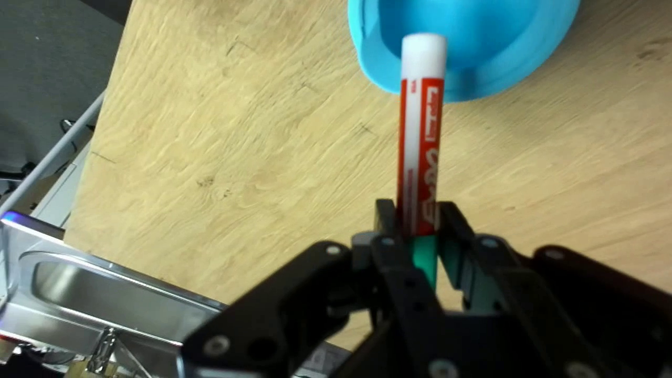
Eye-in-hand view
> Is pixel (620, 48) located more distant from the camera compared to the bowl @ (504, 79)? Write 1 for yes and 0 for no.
1
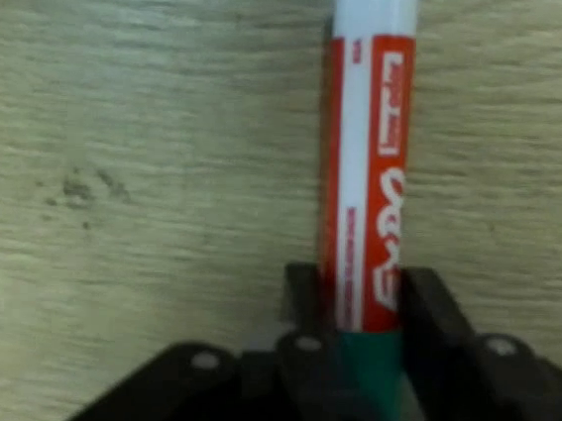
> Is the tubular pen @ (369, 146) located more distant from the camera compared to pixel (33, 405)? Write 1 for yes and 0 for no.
0
